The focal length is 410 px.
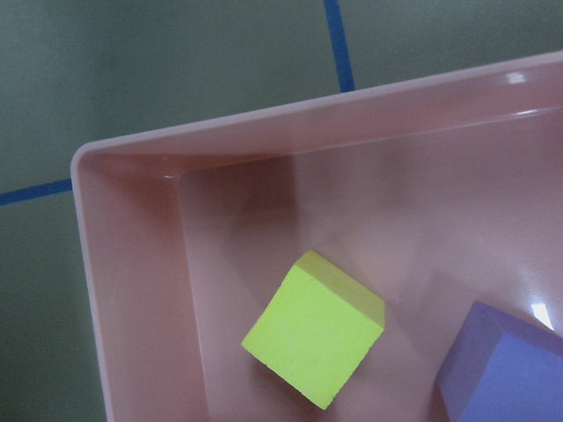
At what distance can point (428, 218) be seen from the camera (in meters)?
0.276

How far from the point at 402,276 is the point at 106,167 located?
0.670 feet

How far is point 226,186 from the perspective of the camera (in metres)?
0.307

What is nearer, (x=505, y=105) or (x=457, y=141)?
(x=505, y=105)

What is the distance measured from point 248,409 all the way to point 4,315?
0.238m

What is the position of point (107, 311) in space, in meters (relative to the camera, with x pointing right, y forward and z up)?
(-0.099, 0.230, -0.058)

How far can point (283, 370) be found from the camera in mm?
239

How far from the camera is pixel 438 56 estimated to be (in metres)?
0.270

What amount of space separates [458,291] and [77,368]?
316 mm

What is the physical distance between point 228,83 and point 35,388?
317mm

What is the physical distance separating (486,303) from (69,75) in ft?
1.190

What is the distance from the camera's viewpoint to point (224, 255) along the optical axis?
12.21 inches

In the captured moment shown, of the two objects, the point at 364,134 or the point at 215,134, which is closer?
the point at 215,134

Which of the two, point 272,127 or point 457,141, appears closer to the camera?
point 272,127

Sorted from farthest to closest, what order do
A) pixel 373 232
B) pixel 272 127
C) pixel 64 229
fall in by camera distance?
pixel 64 229
pixel 373 232
pixel 272 127

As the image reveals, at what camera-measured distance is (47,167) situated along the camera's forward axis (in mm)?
345

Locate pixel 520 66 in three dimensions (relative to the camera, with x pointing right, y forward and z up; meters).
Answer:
(0.099, 0.168, 0.060)

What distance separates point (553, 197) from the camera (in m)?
0.258

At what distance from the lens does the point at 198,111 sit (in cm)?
31.1

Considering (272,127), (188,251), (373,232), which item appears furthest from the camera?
(188,251)

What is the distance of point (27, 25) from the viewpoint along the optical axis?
341 millimetres

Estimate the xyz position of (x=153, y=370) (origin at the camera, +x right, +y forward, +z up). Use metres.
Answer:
(-0.083, 0.262, -0.104)

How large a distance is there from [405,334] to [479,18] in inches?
8.52
